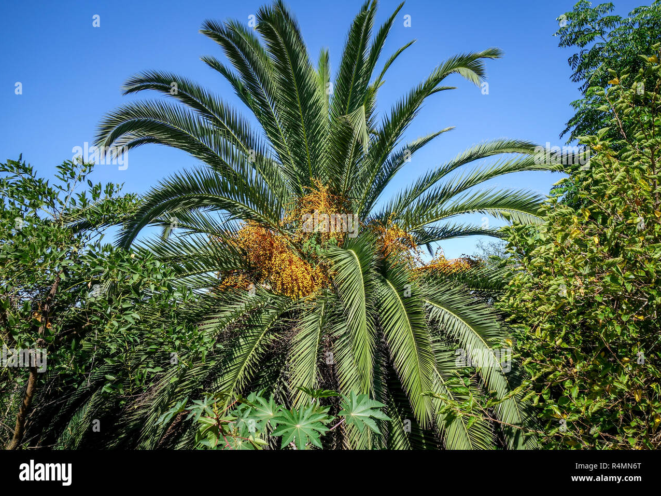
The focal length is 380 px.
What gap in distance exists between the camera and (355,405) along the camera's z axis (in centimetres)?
202

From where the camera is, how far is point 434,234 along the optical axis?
6419 mm

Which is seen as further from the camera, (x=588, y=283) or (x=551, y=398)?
(x=551, y=398)

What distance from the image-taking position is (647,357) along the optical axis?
2625 mm

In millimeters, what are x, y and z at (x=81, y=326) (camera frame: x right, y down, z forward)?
(-2383, 747, 3650)

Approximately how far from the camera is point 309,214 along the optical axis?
521cm

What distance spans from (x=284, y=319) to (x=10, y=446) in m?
2.64

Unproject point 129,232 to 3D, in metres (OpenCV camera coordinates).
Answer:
(-2.61, -0.21, 4.95)

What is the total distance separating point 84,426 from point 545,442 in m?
5.08

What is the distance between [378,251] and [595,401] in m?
2.75

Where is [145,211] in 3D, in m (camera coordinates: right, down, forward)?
(-2.31, -0.45, 4.76)

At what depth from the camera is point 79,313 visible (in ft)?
11.1

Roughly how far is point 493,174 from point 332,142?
8.48 ft

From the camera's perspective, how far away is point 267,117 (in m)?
6.46

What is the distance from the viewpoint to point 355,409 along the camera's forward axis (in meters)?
1.99

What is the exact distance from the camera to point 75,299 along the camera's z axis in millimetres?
3379

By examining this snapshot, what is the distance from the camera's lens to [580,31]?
11561mm

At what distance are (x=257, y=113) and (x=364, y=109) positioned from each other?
2.62 m

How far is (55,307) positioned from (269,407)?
2.52m
